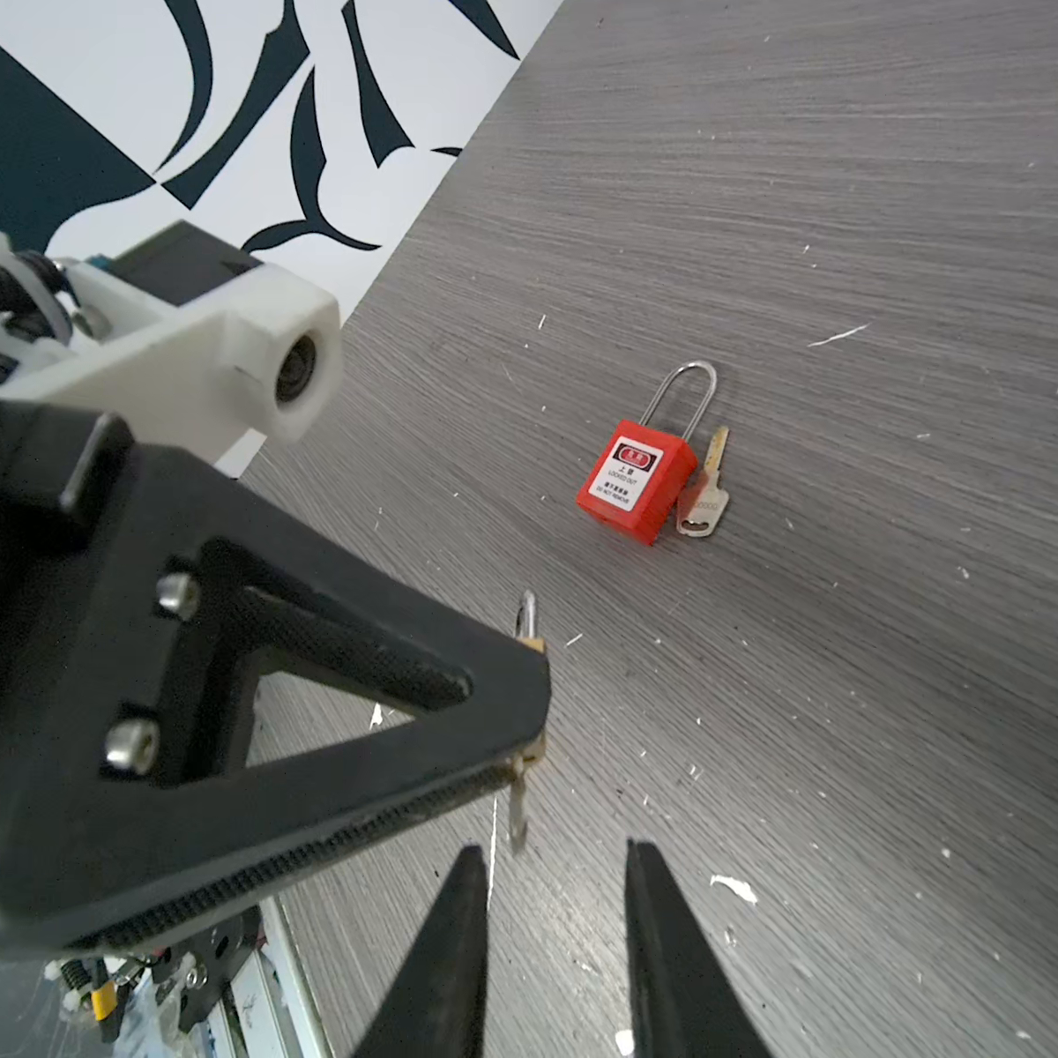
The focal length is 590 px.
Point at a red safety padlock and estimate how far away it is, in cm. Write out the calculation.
Position in the image: (646, 465)
Edges: (623, 423), (697, 466)
Size in the image = sqrt((697 - 623)^2 + (466 - 423)^2) = 86 px
Actual size ≈ 4.0 cm
Distance from the camera = focal length * actual size / size in the image = 590 * 4.0 / 86 = 27.4 cm
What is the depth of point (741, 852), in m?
0.21
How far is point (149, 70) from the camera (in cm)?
45.7
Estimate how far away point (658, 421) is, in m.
0.30
